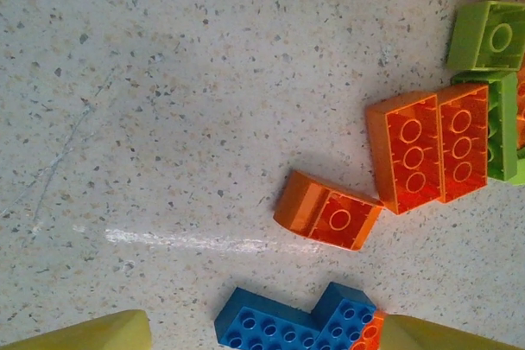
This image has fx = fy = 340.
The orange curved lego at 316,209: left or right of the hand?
Right
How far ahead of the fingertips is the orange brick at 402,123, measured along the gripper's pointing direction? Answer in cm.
11 centimeters
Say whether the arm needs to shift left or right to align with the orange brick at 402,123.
Right
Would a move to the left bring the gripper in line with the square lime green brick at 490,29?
No
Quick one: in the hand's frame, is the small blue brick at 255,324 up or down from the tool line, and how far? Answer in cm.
9 centimeters down
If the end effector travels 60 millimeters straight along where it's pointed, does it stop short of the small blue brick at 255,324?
Yes
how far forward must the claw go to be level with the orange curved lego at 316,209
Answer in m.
0.10 meters
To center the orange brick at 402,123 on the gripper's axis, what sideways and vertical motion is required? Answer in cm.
7 centimeters to the right, then 3 centimeters up
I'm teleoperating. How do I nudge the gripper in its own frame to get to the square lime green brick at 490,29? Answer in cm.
12 centimeters to the right, then 8 centimeters up, then 13 centimeters forward
